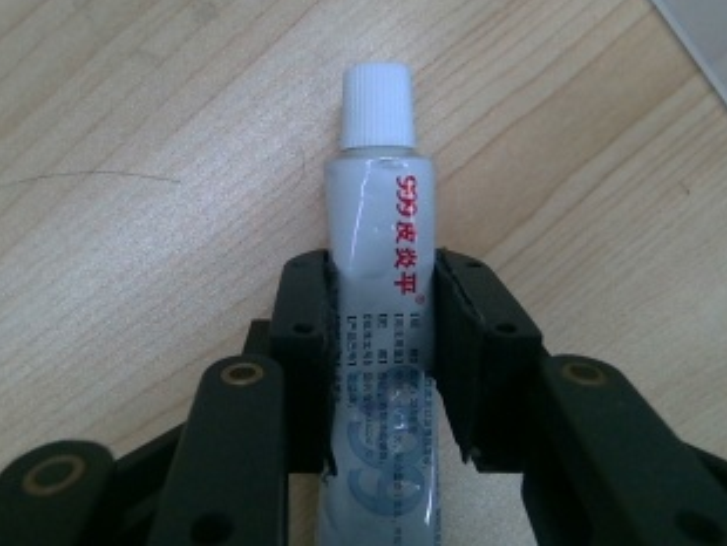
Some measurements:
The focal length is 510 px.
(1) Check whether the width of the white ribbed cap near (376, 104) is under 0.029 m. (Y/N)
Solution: Y.
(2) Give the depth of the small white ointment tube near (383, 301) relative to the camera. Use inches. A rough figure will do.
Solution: From where the picture was taken, the small white ointment tube near (383, 301) is about 3 in away.
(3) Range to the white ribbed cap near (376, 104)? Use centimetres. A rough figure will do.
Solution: The white ribbed cap near (376, 104) is at a depth of 8 cm.
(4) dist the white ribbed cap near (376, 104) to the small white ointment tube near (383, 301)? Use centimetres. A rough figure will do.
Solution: The straight-line distance between the white ribbed cap near (376, 104) and the small white ointment tube near (383, 301) is 3 cm.
